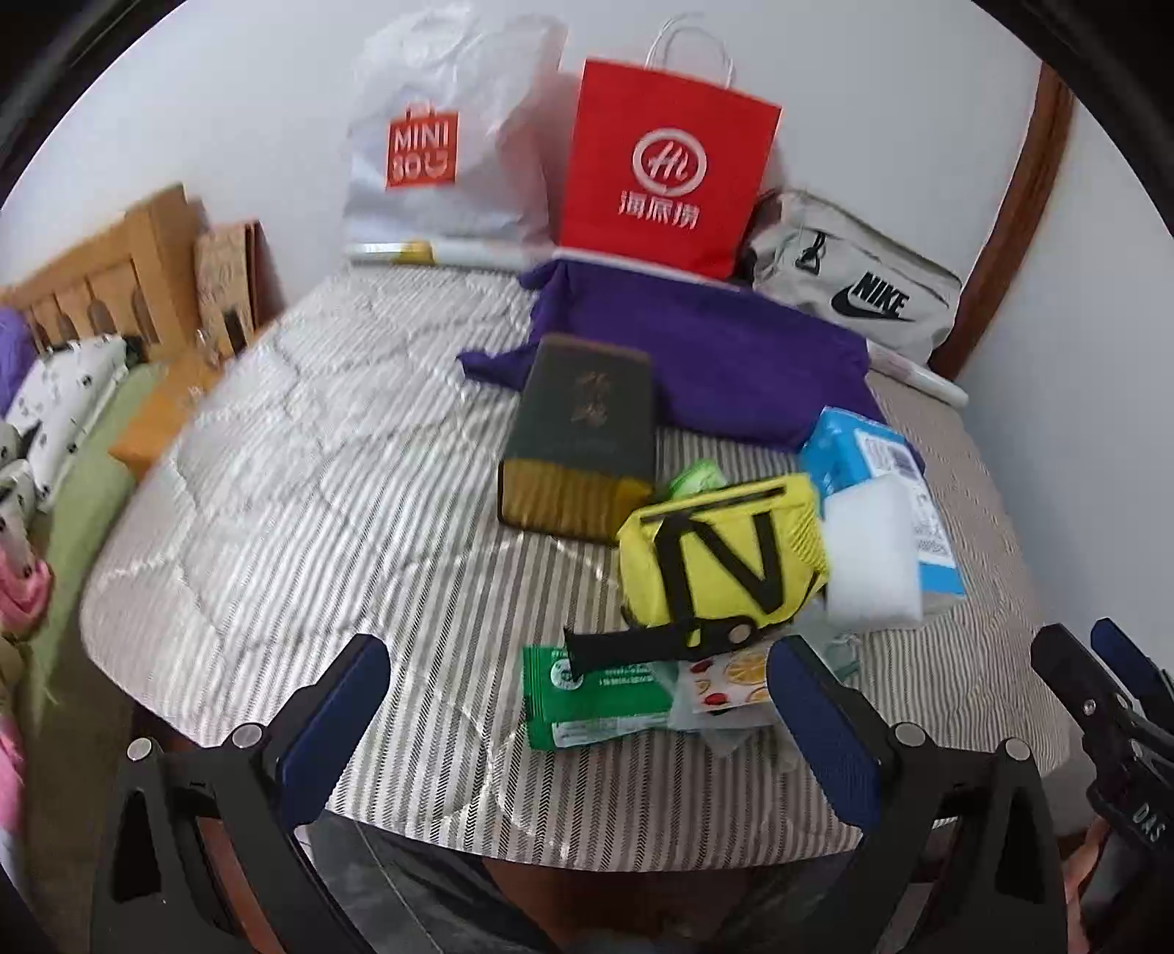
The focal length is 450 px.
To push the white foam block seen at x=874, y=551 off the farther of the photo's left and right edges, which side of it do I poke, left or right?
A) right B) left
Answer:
A) right
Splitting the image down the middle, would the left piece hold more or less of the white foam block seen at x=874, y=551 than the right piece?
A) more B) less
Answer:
B) less
